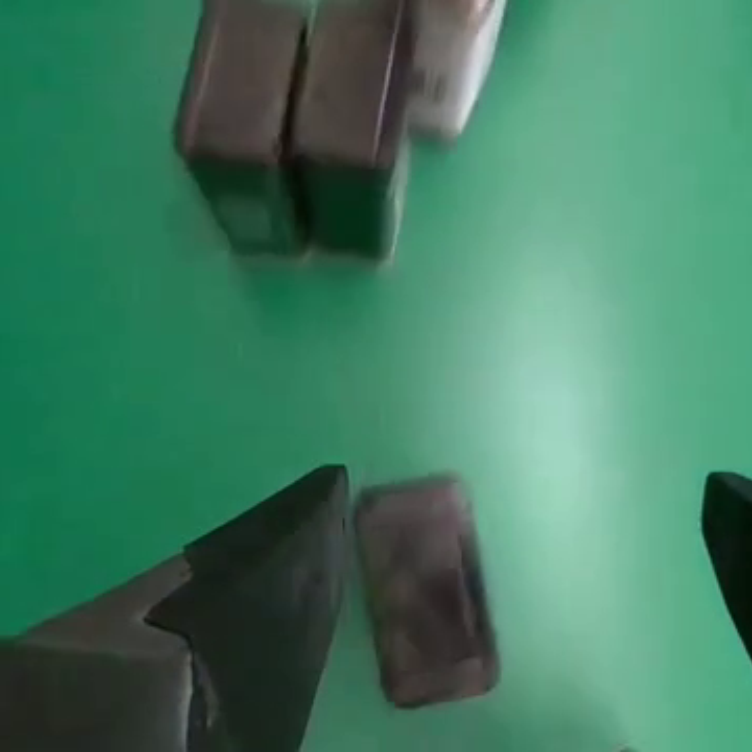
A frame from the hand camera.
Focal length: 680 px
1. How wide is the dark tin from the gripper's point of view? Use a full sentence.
Measured across, the dark tin comes to 3.0 centimetres.
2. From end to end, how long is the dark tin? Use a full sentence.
The real-world length of the dark tin comes to approximately 5.5 centimetres.
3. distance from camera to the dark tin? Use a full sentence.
The distance between the camera and the dark tin comes out to 17.1 centimetres.
